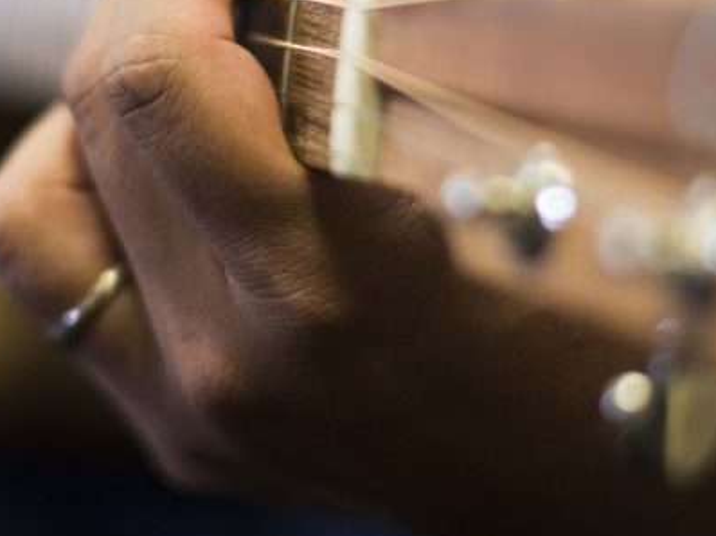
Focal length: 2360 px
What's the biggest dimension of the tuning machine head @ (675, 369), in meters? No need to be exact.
About 0.04 meters
